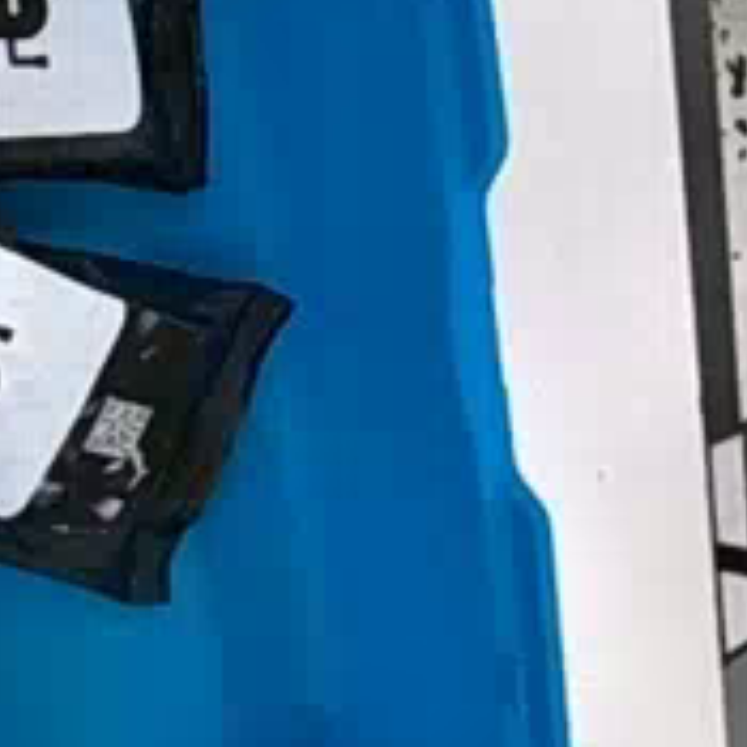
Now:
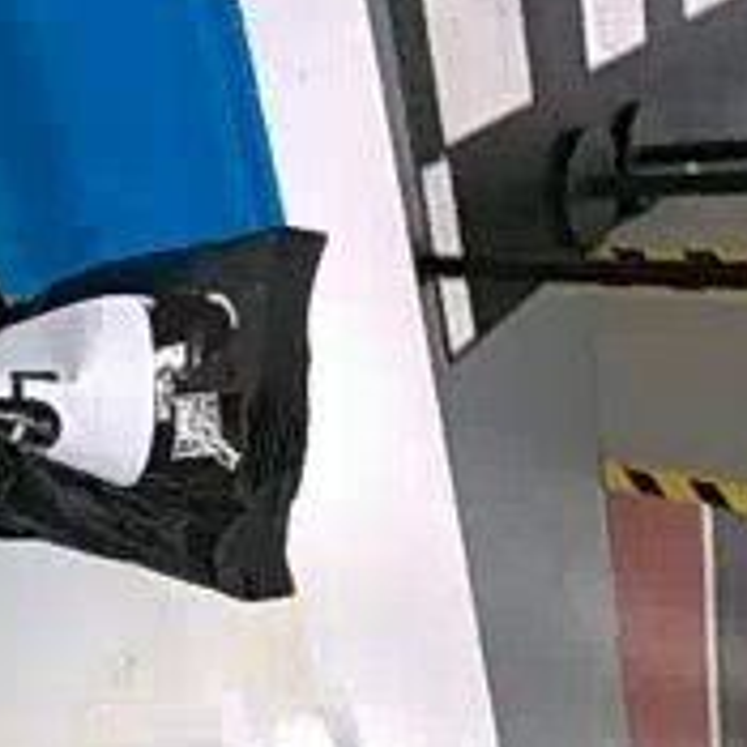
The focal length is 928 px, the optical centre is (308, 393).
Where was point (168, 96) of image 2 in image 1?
[442, 634]
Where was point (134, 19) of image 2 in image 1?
[413, 535]
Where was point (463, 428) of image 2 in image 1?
[731, 743]
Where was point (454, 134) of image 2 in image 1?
out of view
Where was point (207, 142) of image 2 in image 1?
[484, 705]
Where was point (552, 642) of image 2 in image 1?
out of view
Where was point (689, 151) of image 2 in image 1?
out of view
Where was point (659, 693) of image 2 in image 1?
out of view
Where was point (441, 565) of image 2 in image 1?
out of view
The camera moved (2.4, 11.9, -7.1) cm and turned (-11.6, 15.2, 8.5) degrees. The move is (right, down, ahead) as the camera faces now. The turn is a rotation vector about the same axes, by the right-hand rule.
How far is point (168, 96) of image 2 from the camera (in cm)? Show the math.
Match in image 1: (442, 634)
Lens distortion: small
With the camera's turn undone = (442, 634) rotated by (11.6, -15.2, -8.5) degrees = (213, 436)
Shift in y = 436 - 96 = 340 px
Pixels from centre = 436 - 393 = 43 px
Depth = (focal length * move down - pixels from centre * move ahead) / shift = (928 * 11.9 - 43 * (-7.1)) / 340 = (11043.2 - (-305.3)) / 340 = 11348.5 / 340 = 33.4 cm
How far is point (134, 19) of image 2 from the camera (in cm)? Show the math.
Match in image 1: (413, 535)
Lens distortion: small
With the camera's turn undone = (413, 535) rotated by (11.6, -15.2, -8.5) degrees = (171, 347)
Shift in y = 347 - 19 = 328 px
Pixels from centre = 347 - 393 = -46 px
Depth = (focal length * move down - pixels from centre * move ahead) / shift = (928 * 11.9 - (-46) * (-7.1)) / 328 = (11043.2 - 326.6) / 328 = 10716.6 / 328 = 32.7 cm
